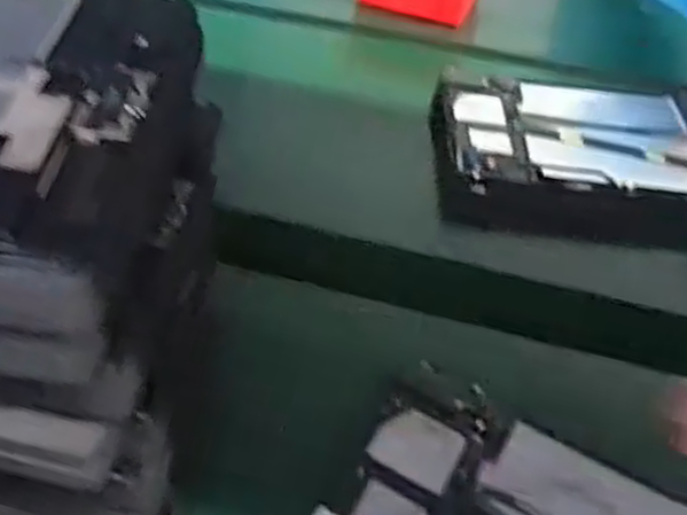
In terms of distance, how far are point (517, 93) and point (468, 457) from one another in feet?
1.205

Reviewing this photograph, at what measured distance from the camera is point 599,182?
0.654 m

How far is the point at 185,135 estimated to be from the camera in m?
0.339

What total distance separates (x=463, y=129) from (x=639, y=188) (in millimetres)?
134

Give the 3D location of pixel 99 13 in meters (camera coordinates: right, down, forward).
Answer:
(-0.097, -0.097, 0.311)

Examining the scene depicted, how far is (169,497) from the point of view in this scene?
42.0 cm

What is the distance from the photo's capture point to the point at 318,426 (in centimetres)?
46.3

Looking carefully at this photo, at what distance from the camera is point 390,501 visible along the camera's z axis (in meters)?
0.441

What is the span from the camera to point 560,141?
0.688 metres

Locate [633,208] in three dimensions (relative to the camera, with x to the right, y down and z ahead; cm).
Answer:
(21.2, -4.0, 65.5)

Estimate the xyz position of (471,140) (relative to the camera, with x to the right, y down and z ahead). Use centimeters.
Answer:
(9.8, -9.4, 66.8)

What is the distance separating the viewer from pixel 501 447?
479 mm

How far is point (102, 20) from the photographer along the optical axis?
30.7 cm

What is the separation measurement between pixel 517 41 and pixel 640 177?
504 millimetres

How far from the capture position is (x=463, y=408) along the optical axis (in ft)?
1.588
